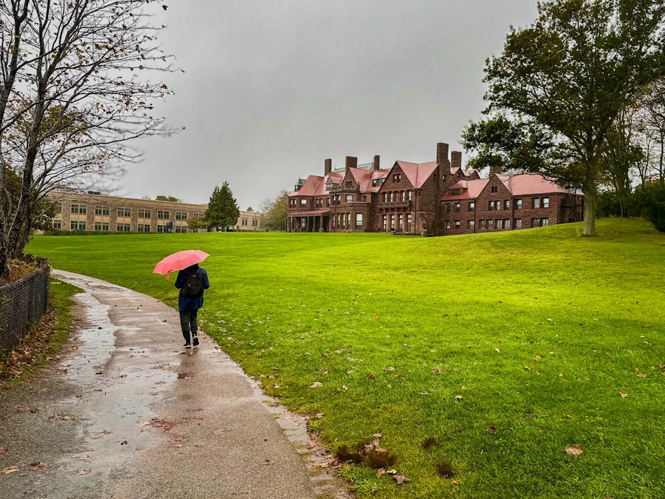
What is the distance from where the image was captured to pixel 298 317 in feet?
46.8

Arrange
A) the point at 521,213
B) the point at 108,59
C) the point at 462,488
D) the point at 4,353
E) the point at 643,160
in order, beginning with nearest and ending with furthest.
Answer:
the point at 462,488 → the point at 4,353 → the point at 108,59 → the point at 643,160 → the point at 521,213

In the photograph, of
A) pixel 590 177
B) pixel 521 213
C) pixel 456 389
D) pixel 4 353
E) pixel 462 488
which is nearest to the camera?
pixel 462 488

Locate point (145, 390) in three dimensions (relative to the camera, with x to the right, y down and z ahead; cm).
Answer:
(-340, 257, 840)

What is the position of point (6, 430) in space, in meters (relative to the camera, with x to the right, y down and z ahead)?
(-4.50, 2.51, 6.36)

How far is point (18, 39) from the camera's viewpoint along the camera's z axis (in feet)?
34.3

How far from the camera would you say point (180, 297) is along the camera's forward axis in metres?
11.7

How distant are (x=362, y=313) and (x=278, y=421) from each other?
7566mm

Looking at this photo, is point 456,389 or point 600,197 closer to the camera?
point 456,389

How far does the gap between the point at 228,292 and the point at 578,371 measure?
48.9 feet

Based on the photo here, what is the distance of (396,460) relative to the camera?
18.3 feet

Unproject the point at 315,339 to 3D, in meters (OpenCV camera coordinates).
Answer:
(-0.42, 2.24, 11.45)

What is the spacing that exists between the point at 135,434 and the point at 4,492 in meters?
1.74

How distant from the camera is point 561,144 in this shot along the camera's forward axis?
108 feet

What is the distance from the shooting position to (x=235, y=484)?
5133 millimetres

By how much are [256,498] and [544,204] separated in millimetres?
67754

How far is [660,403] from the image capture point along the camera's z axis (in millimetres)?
6738

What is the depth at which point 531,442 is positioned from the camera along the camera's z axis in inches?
226

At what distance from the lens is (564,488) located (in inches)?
189

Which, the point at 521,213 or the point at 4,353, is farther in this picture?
the point at 521,213

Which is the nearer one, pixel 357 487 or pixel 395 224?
pixel 357 487

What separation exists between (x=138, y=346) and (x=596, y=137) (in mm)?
32821

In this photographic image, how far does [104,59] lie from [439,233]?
68.7 metres
